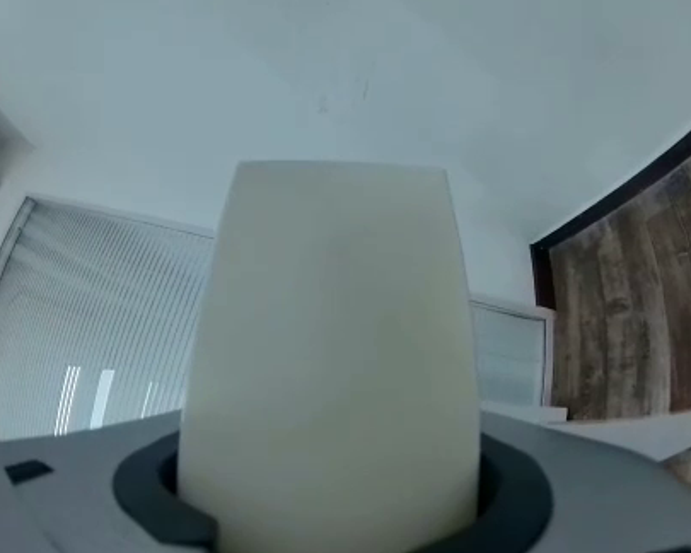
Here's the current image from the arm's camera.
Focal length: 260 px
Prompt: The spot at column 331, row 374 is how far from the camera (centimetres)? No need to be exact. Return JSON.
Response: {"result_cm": 7}

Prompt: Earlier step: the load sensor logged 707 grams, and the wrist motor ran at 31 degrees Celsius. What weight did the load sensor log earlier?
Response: The load sensor logged 707 grams.

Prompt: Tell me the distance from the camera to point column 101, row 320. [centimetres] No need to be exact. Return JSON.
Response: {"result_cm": 64}

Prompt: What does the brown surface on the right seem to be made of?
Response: It seems to be made of wood or wood-look planks.

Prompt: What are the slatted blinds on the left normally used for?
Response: Blocking light and giving privacy

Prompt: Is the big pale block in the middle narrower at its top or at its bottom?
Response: Narrower at the top

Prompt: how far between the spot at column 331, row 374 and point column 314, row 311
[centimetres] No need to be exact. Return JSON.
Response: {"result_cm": 2}

